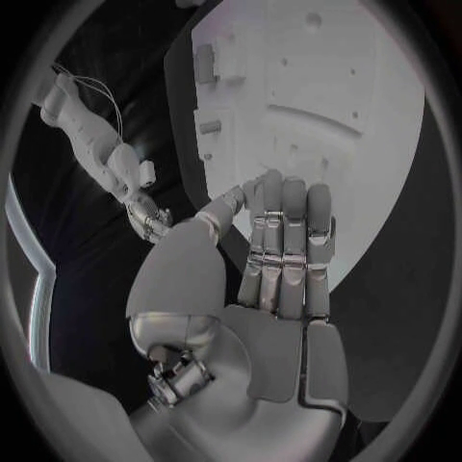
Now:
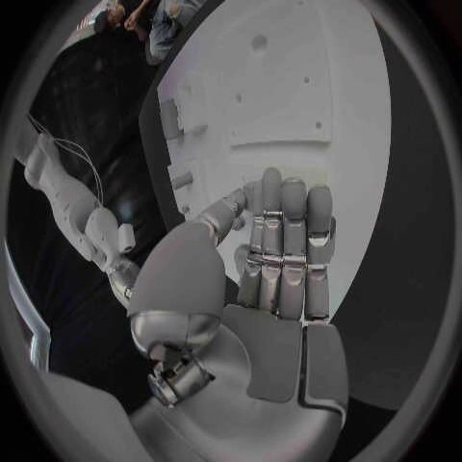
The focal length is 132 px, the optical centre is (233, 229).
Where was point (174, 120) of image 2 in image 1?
[209, 65]
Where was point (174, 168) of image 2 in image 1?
[201, 113]
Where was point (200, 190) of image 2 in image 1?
[228, 139]
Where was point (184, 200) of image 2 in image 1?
[207, 148]
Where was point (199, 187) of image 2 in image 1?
[227, 137]
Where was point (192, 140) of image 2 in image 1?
[227, 88]
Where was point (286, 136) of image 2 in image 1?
[324, 113]
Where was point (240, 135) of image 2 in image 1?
[279, 97]
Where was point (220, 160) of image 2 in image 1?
[254, 115]
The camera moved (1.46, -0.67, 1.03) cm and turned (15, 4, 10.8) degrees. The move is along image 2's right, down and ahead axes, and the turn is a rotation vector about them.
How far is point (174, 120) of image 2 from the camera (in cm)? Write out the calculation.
Same point in image 1: (209, 65)
Lens distortion: too large to triangulate
Depth ≈ 16.7 cm
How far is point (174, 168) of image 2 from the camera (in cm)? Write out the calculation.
Same point in image 1: (201, 113)
Lens distortion: too large to triangulate
Depth ≈ 24.4 cm
